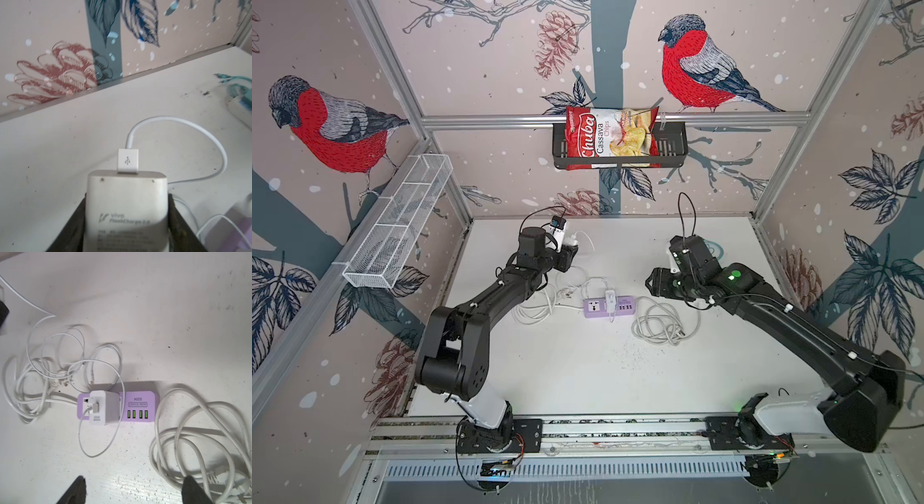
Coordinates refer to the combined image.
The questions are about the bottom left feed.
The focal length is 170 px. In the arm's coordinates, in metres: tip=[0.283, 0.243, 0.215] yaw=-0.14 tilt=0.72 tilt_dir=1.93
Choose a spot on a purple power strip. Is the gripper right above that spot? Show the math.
Purple power strip: pixel (141, 399)
Spot straight below the gripper: (179, 440)
Offset right in the picture ≈ -0.057 m
Offset up in the picture ≈ 0.062 m
Picture right, in the arm's axes = (cos(yaw), sin(yaw)) = (cos(-0.14), sin(-0.14)) = (0.990, -0.140)
Picture up, in the arm's axes = (-sin(yaw), cos(yaw)) = (0.140, 0.990)
Move = offset right · picture right + offset up · picture up = -0.057 · (0.990, -0.140) + 0.062 · (0.140, 0.990) = (-0.048, 0.069) m
Goal = tip + move = (0.283, 0.243) + (-0.048, 0.069) = (0.235, 0.312) m
Distance to move = √((-0.048)² + 0.069²) = 0.084 m
Lined up (within 0.02 m)? 0.084 ≥ 0.02, so no
